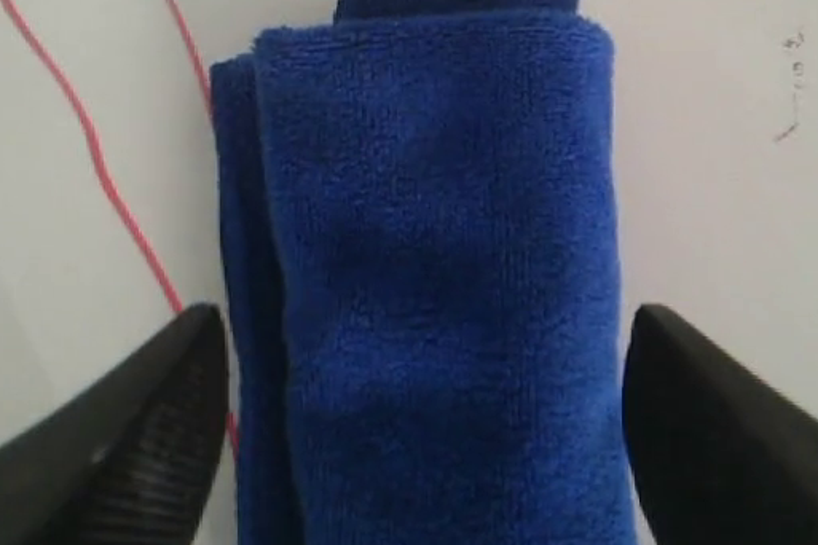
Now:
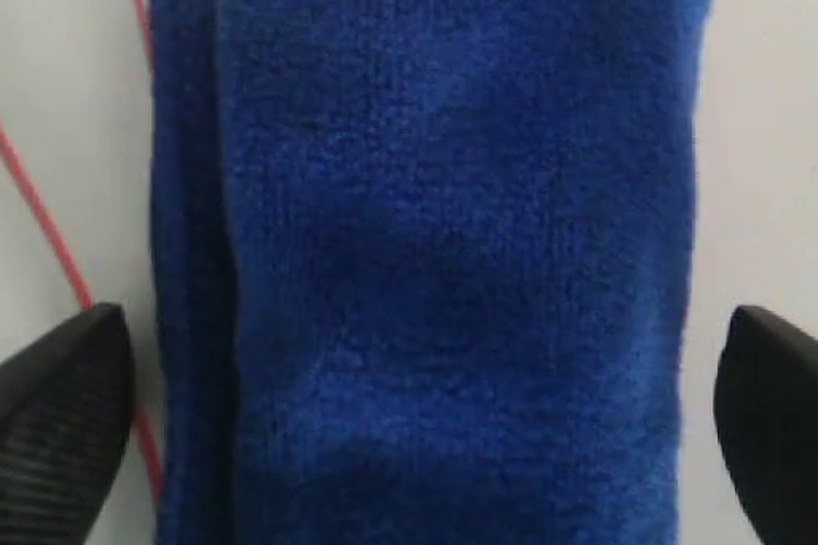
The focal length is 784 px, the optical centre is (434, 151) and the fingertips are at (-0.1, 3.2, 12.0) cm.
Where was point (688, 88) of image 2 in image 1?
[595, 111]
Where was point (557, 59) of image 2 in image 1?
[489, 98]
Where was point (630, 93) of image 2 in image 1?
[545, 118]
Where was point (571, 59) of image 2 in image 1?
[499, 97]
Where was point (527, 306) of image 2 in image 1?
[480, 277]
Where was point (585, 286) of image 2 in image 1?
[519, 259]
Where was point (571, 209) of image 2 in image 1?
[506, 204]
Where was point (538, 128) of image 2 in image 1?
[479, 148]
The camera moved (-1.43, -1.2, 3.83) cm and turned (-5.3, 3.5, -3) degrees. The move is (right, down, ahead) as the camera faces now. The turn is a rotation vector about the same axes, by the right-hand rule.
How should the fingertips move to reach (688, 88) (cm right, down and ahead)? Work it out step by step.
In image 1: (595, 111)
Lens distortion: small
Without the rotation = (595, 111) rotated by (5.3, -3.5, 3) degrees = (551, 46)
Disparity in x = 551 - 688 = -137 px
Pixels from centre = 551 - 434 = 117 px
Depth = (focal length * move right - pixels from centre * move ahead) / disparity = (784 * (-1.43) - 117 * 3.83) / (-137) = (-1121.12 - 448.11) / (-137) = -1569.23 / (-137) = 11.5 cm
Right of the camera = (x - centre x) * depth / focal length = (688 - 434) * 11.5 / 784 = 3.7 cm
Down from the camera = (y - centre y) * depth / focal length = (88 - 151) * 11.5 / 784 = -0.9 cm
Offset = (right, down, depth) - fingertips = (3.7, -0.9, 11.5) - (-0.1, 3.2, 12.0) = (3.8, -4.1, -0.5) cm
If I closed now, would that point be between the fingertips? no
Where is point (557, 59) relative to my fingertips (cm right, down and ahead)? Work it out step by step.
In image 1: (489, 98)
Lens distortion: small
Without the rotation = (489, 98) rotated by (5.3, -3.5, 3) degrees = (446, 26)
Disparity in x = 446 - 557 = -111 px
Pixels from centre = 446 - 434 = 12 px
Depth = (focal length * move right - pixels from centre * move ahead) / disparity = (784 * (-1.43) - 12 * 3.83) / (-111) = (-1121.12 - 45.96) / (-111) = -1167.08 / (-111) = 10.5 cm
Right of the camera = (x - centre x) * depth / focal length = (557 - 434) * 10.5 / 784 = 1.6 cm
Down from the camera = (y - centre y) * depth / focal length = (59 - 151) * 10.5 / 784 = -1.2 cm
Offset = (right, down, depth) - fingertips = (1.6, -1.2, 10.5) - (-0.1, 3.2, 12.0) = (1.7, -4.4, -1.5) cm
If I closed now, would that point be between the fingertips? no
